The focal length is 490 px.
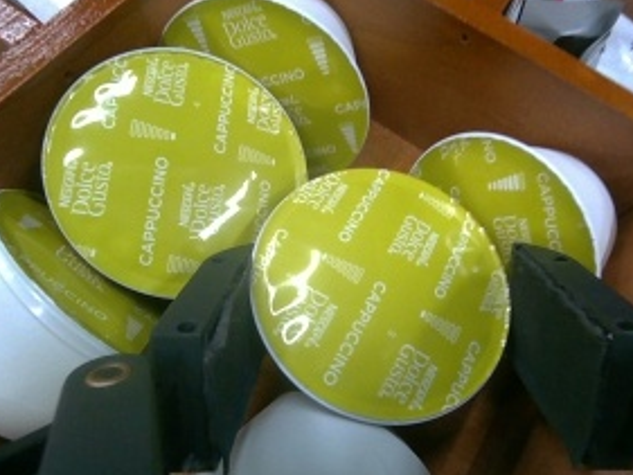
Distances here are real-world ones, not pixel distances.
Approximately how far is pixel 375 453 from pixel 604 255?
68 millimetres

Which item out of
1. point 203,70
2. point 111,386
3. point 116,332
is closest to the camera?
point 111,386

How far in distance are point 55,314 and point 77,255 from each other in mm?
19

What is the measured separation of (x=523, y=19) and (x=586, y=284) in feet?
0.232

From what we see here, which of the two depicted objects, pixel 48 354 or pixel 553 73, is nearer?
pixel 48 354

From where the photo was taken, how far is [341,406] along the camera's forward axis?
0.259 ft

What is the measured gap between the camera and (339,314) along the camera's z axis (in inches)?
3.15

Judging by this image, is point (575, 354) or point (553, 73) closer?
point (575, 354)

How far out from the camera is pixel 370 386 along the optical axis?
78 millimetres

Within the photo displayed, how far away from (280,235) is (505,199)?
0.166 feet

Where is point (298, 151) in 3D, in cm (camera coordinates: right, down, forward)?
(-0.4, -1.9, 11.3)

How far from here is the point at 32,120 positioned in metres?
0.096

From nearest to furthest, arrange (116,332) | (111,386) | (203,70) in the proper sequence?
(111,386) → (116,332) → (203,70)

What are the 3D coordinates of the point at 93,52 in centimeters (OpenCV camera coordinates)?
(-4.5, -3.7, 10.1)

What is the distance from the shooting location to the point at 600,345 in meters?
0.062

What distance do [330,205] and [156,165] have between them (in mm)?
38

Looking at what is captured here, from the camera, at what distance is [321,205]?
0.085 m

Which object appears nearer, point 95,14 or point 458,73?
point 95,14

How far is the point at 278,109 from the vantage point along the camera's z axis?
0.367ft

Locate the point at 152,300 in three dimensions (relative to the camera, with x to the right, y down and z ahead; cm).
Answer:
(-3.1, 1.2, 9.4)

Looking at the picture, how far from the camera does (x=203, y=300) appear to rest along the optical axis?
0.073 meters

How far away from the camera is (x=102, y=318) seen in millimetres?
86

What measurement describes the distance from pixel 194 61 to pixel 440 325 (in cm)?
7.4
